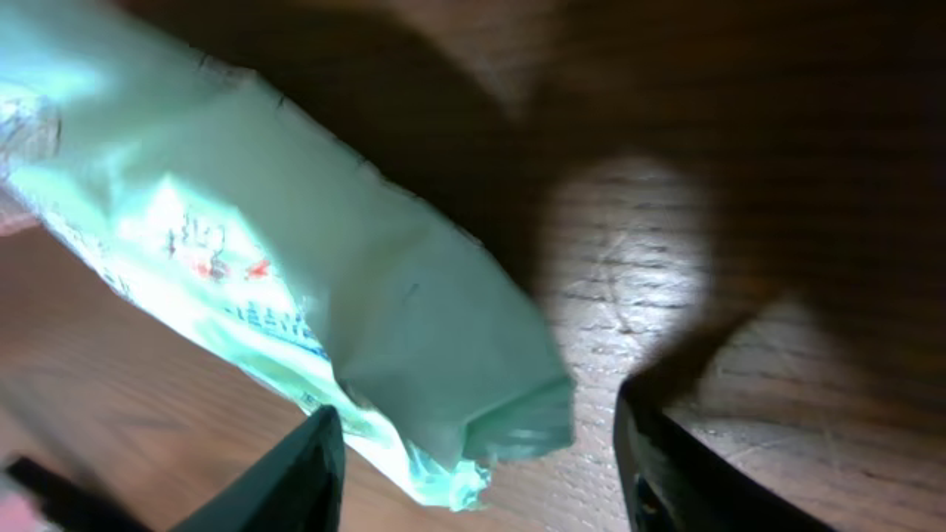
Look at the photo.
Tell me the distance from the camera to the pale green toilet tissue pack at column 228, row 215. Use cm. Answer in JSON.
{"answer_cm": 7.2}

I need to point straight at the pale green toilet tissue pack. How much left/right, how much up/down? Use cm. Answer in JSON. Count right and down as positive.
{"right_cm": -3.6, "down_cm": -4.8}

